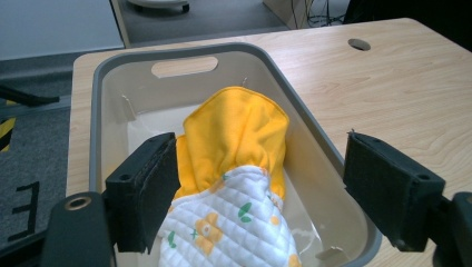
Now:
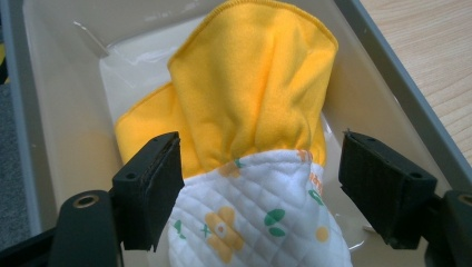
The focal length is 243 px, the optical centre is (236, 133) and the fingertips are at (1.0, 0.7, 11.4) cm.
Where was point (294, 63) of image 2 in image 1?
[261, 122]
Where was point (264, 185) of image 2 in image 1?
[239, 189]
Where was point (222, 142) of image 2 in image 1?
[213, 169]
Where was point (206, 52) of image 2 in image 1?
[210, 114]
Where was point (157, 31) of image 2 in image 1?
[172, 109]
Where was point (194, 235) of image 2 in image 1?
[184, 241]
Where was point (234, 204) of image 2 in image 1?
[218, 209]
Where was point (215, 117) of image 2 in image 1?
[210, 154]
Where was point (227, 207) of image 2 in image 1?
[213, 213]
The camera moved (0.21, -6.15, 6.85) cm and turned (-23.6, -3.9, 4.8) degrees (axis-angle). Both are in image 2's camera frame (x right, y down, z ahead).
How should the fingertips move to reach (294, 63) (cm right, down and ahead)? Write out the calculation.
In image 1: (261, 122)
Lens distortion: small
Without the rotation = (261, 122) rotated by (23.6, 3.9, -4.8) degrees = (276, 10)
Parallax in y = 10 - 63 = -53 px
Pixels from centre = 10 - 133 = -123 px
Depth = (focal length * move down - pixels from centre * move ahead) / parallax = (243 * (-6.15) - (-123) * 6.85) / (-53) = (-1494.45 - (-842.55)) / (-53) = -651.9 / (-53) = 12.3 cm
Right of the camera = (x - centre x) * depth / focal length = (294 - 236) * 12.3 / 243 = 2.9 cm
Down from the camera = (y - centre y) * depth / focal length = (63 - 133) * 12.3 / 243 = -3.5 cm
Offset = (right, down, depth) - fingertips = (2.9, -3.5, 12.3) - (1.0, 0.7, 11.4) = (1.9, -4.2, 0.9) cm
Would closing now pinch that exact spot? no
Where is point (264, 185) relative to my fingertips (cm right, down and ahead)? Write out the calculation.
In image 1: (239, 189)
Lens distortion: small
Without the rotation = (239, 189) rotated by (23.6, 3.9, -4.8) degrees = (256, 86)
Parallax in y = 86 - 185 = -99 px
Pixels from centre = 86 - 133 = -47 px
Depth = (focal length * move down - pixels from centre * move ahead) / parallax = (243 * (-6.15) - (-47) * 6.85) / (-99) = (-1494.45 - (-321.95)) / (-99) = -1172.5 / (-99) = 11.8 cm
Right of the camera = (x - centre x) * depth / focal length = (264 - 236) * 11.8 / 243 = 1.4 cm
Down from the camera = (y - centre y) * depth / focal length = (185 - 133) * 11.8 / 243 = 2.5 cm
Offset = (right, down, depth) - fingertips = (1.4, 2.5, 11.8) - (1.0, 0.7, 11.4) = (0.4, 1.8, 0.4) cm
Would closing now pinch that exact spot? no
